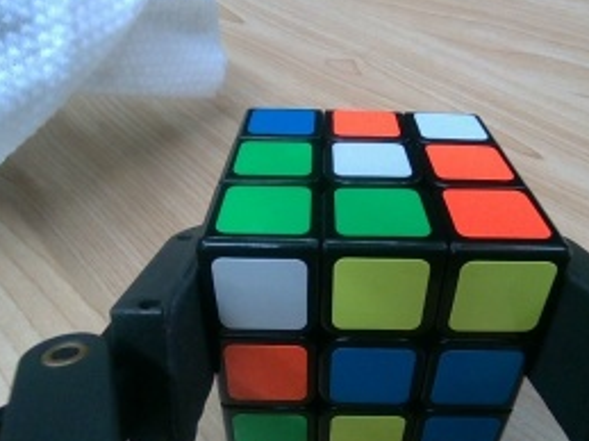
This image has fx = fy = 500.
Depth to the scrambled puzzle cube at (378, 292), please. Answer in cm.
About 6.9 cm
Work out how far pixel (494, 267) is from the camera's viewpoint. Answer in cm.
About 6.6 cm
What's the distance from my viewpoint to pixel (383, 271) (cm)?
About 6.7 cm
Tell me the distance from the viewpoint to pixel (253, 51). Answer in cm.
About 26.0 cm
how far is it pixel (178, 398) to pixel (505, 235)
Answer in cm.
About 4.9 cm
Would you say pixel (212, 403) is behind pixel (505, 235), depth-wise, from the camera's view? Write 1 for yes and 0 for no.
1
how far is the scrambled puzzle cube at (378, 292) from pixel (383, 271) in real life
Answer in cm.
About 0.4 cm
